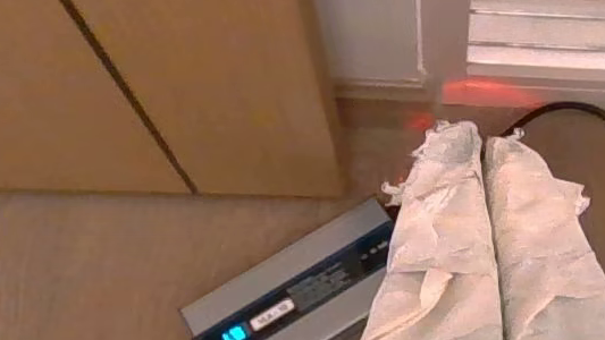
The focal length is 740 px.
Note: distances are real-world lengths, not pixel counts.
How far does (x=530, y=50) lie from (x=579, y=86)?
68 mm

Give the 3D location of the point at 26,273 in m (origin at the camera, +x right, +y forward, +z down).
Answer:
(-0.283, 0.810, 0.109)

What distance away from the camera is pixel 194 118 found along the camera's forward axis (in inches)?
25.93

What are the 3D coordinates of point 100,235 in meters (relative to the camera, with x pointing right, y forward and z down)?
(-0.211, 0.819, 0.070)

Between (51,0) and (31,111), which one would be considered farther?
(31,111)

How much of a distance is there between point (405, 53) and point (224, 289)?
0.295 m

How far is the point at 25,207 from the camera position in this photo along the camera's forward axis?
0.845m

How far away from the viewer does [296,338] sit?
68.7 cm

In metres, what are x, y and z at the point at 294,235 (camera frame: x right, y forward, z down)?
(-0.007, 0.790, 0.069)

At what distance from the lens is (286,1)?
507 millimetres

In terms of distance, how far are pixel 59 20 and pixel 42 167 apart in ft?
0.850

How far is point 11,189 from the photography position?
33.69 inches

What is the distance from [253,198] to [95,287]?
0.602 ft

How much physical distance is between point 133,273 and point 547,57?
492 millimetres

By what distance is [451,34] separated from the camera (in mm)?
719

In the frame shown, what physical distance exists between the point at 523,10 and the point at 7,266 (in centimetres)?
61.6

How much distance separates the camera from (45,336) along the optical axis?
77.8 centimetres

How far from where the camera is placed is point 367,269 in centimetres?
70.7

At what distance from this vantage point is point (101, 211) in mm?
831
